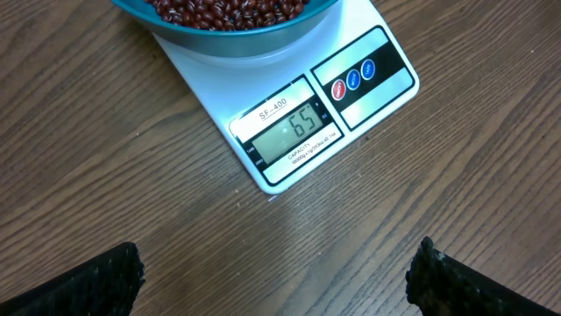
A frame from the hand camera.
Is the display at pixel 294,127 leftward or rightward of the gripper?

Right, judging by the image.

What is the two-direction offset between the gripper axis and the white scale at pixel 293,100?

0.9 centimetres to the right and 1.8 centimetres up in the gripper's frame.

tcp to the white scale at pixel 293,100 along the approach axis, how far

13.6 centimetres or so.

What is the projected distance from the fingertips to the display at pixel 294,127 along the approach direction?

It's 12.8 centimetres.

